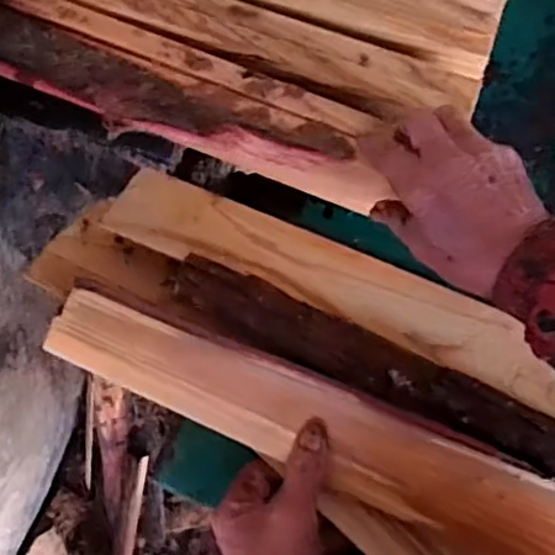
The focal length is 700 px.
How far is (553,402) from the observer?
53.5 centimetres

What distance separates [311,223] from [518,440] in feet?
0.739

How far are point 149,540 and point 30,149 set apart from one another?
897 millimetres

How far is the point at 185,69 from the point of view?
50.5cm

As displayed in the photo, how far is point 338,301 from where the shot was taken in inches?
21.63

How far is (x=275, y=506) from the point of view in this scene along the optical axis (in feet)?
1.521

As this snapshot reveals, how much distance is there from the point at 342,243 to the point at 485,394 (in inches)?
6.30

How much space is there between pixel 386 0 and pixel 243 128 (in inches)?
6.15

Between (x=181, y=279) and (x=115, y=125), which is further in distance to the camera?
(x=115, y=125)

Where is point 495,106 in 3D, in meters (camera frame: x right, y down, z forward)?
(0.189, -0.152, 0.631)

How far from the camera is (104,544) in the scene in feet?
4.116

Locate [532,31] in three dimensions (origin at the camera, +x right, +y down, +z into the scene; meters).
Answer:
(0.230, -0.227, 0.655)

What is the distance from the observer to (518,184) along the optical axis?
433 millimetres

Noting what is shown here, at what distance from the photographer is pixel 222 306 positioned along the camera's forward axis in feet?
1.653

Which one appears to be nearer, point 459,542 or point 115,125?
point 459,542

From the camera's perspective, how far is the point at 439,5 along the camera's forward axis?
1.795 ft

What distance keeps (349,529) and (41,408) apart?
2.125ft

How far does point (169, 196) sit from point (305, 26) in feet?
0.558

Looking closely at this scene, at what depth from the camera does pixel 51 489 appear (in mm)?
1220

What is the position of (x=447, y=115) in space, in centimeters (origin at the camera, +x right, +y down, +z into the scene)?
(10.8, -10.6, 46.2)
